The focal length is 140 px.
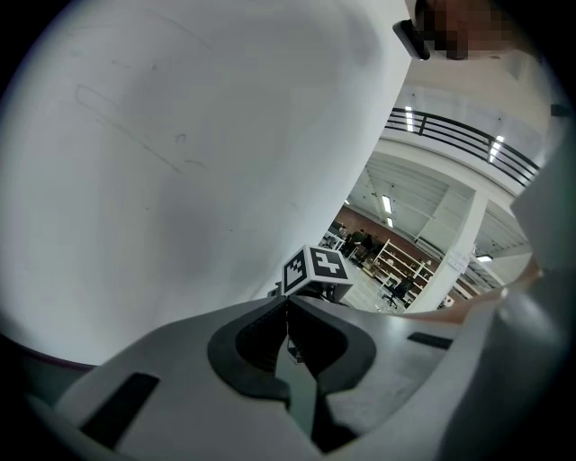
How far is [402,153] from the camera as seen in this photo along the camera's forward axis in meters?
1.463

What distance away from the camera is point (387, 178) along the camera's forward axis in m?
2.625

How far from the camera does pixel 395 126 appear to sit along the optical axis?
5.573 feet

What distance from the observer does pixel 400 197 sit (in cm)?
296.3
